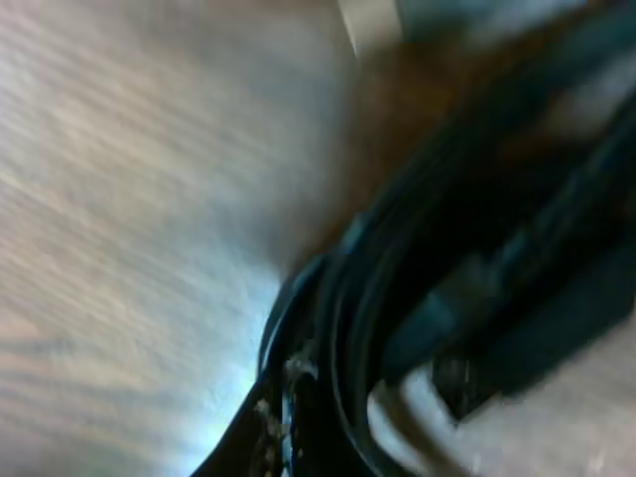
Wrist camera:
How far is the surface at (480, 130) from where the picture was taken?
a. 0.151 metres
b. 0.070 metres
b.
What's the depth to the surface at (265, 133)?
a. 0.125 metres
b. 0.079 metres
b.
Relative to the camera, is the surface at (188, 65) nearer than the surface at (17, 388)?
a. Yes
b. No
a.
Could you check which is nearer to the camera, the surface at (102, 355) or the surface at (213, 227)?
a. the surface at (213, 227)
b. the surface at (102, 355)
a.
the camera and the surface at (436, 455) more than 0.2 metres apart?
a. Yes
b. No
b.
